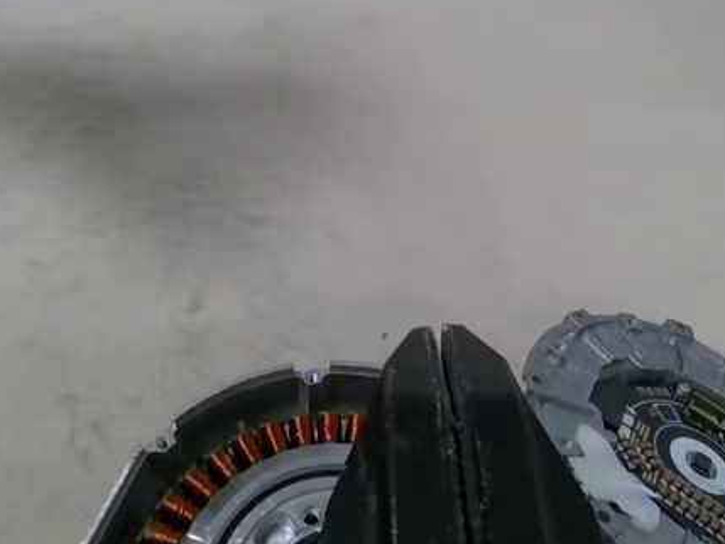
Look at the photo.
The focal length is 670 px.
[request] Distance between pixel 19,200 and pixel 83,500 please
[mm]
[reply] I'd say 116 mm.
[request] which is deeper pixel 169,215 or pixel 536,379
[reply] Farther: pixel 169,215
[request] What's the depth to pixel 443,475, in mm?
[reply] About 68 mm.
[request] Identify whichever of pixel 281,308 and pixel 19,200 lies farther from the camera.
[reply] That's pixel 19,200.
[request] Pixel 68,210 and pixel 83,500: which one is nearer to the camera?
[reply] The nearer one is pixel 83,500.
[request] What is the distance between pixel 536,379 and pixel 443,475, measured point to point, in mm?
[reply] Close to 76 mm.
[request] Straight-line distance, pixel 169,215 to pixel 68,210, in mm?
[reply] My estimate is 33 mm.
